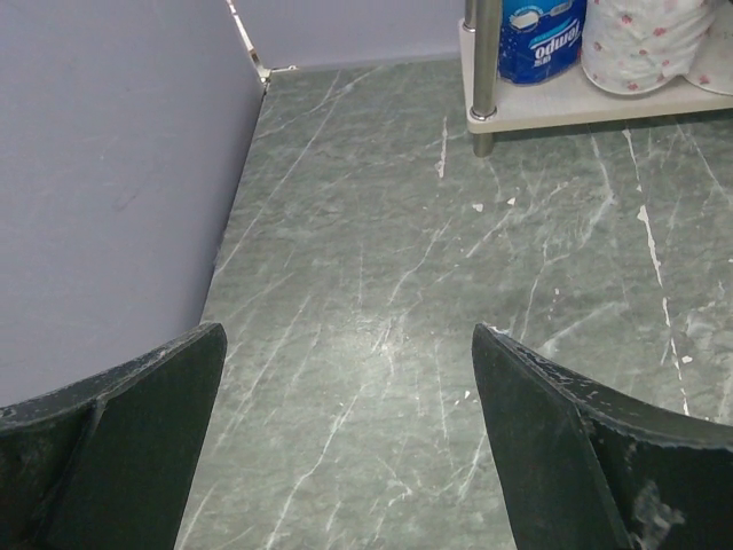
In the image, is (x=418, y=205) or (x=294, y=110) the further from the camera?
(x=294, y=110)

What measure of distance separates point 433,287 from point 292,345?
0.169m

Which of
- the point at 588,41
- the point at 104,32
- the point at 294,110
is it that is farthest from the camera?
the point at 294,110

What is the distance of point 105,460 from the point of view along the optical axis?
0.071m

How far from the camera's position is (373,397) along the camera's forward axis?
455mm

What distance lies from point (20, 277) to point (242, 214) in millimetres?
292

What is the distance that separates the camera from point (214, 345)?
0.131m

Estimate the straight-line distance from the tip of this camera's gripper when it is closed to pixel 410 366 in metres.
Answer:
0.324

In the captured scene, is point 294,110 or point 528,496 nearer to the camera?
point 528,496

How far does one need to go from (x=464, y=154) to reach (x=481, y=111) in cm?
7.6

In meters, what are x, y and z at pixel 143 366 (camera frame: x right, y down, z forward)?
(-0.048, 0.019, 0.096)

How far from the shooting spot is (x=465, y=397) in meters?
0.438

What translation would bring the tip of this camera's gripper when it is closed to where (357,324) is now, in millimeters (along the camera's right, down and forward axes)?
(-9, 33, 345)

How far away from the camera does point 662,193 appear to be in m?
0.497

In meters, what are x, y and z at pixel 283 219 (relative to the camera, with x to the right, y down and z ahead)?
(-0.106, -0.076, 0.582)

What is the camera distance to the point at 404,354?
1.539 feet

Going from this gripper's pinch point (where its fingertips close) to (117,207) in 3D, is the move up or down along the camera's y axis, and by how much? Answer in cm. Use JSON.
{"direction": "up", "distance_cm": 8.6}

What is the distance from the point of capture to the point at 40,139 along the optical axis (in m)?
0.354

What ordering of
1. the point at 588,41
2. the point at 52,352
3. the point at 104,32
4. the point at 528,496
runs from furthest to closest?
the point at 588,41, the point at 104,32, the point at 52,352, the point at 528,496

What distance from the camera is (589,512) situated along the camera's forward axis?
82 mm

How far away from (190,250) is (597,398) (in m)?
0.531

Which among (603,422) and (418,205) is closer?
(603,422)

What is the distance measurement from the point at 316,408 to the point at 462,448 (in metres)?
0.149

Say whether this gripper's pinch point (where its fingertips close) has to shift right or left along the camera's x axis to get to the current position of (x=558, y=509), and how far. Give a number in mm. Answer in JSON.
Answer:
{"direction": "right", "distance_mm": 39}

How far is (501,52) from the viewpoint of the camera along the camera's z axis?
485 millimetres

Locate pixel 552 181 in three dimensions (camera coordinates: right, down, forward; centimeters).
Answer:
(22.3, -11.4, 53.1)

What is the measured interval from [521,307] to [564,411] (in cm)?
39.6
